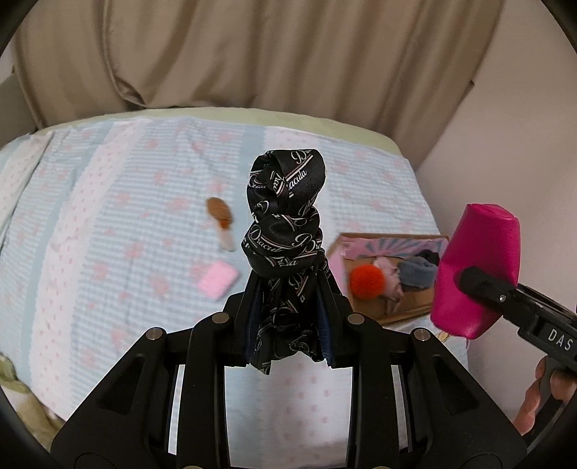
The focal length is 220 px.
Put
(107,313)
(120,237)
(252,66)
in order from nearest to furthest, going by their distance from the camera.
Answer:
1. (107,313)
2. (120,237)
3. (252,66)

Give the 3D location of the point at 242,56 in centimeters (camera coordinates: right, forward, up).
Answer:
(-16.2, 61.0, 59.3)

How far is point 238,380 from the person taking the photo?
12.80 inches

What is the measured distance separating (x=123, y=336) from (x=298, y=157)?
1.529 feet

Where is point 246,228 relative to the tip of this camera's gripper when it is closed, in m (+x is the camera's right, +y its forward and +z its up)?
(-0.095, 0.366, 0.024)

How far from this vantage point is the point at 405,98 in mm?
735

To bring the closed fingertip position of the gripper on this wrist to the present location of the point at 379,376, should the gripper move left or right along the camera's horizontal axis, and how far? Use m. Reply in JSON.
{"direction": "right", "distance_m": 0.027}

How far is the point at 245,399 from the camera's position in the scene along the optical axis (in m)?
0.305

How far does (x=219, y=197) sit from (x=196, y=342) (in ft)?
1.610

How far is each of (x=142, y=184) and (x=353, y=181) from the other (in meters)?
0.606

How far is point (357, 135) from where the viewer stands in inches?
31.47

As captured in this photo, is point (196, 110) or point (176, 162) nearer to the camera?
point (176, 162)

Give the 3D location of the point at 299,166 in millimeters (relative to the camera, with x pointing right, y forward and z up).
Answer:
(6, 102, 27)

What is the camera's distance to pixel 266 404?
1.003 ft

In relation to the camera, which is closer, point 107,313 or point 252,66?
point 107,313

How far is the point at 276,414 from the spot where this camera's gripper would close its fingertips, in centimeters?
35.7

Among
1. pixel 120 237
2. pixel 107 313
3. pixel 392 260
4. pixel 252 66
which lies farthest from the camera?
pixel 252 66

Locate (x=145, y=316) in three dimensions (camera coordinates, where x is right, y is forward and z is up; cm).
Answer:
(-28.2, 34.6, -18.3)

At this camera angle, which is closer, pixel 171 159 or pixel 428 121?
pixel 171 159

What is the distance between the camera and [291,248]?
9.7 cm

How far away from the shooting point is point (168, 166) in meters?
0.541

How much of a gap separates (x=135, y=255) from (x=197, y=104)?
0.603m

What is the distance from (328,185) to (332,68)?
1.583 feet

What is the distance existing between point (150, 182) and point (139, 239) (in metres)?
0.170

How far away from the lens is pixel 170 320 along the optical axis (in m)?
0.357

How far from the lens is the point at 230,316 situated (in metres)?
0.078

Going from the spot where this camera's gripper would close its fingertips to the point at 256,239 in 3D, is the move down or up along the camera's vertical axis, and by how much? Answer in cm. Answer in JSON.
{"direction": "up", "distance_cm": 2.8}
